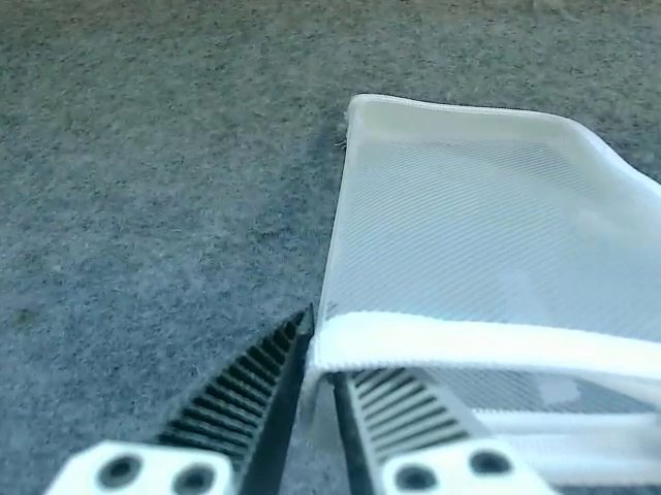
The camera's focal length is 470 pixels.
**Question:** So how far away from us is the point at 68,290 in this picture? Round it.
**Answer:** 25 cm

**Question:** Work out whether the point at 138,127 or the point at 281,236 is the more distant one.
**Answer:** the point at 138,127

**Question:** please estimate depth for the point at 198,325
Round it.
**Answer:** 23 cm

